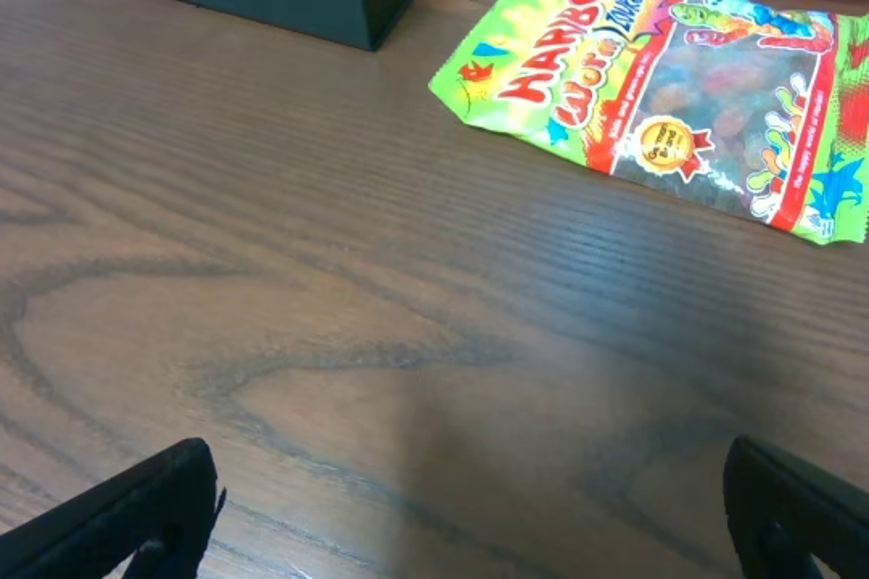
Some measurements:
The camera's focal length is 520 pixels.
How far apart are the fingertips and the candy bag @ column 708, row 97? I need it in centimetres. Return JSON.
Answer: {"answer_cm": 20}
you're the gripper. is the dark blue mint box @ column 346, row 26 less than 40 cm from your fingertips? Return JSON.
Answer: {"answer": true}
